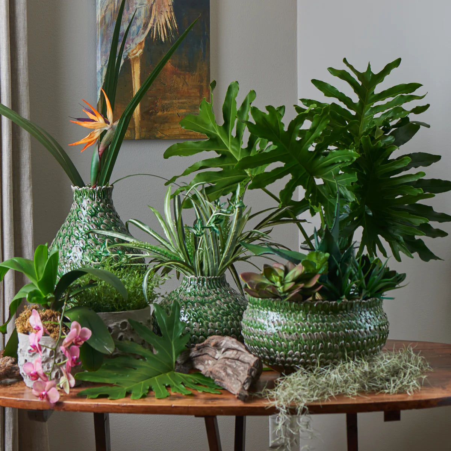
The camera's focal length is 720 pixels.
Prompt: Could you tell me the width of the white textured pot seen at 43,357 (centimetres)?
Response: 11.5

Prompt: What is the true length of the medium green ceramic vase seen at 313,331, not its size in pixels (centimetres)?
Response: 26.9

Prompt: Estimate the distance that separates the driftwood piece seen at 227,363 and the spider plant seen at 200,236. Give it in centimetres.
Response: 32.5

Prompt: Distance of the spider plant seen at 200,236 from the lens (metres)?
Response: 1.571

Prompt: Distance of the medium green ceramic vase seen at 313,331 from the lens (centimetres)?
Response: 133.0

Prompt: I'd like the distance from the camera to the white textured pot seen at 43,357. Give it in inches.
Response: 52.5

